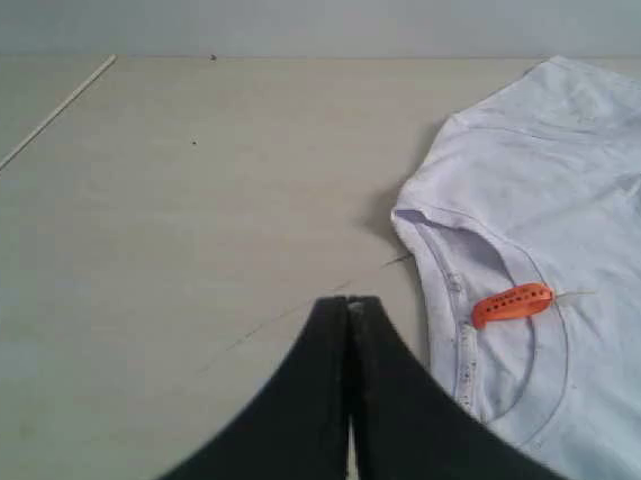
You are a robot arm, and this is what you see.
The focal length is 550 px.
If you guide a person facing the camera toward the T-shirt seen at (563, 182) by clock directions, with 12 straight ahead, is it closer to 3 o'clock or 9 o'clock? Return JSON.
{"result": "9 o'clock"}
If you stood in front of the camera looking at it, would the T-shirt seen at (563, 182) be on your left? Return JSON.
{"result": "yes"}
